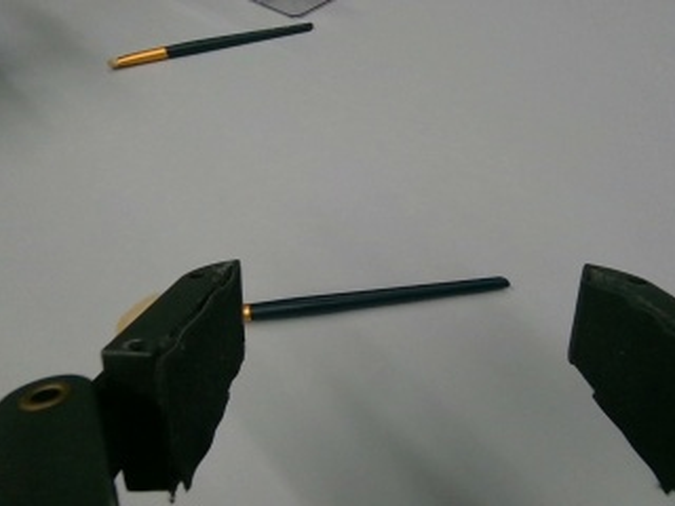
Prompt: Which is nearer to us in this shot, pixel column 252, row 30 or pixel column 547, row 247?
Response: pixel column 547, row 247

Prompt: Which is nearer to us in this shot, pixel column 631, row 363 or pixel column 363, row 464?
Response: pixel column 631, row 363

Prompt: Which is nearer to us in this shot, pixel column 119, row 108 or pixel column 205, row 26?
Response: pixel column 119, row 108

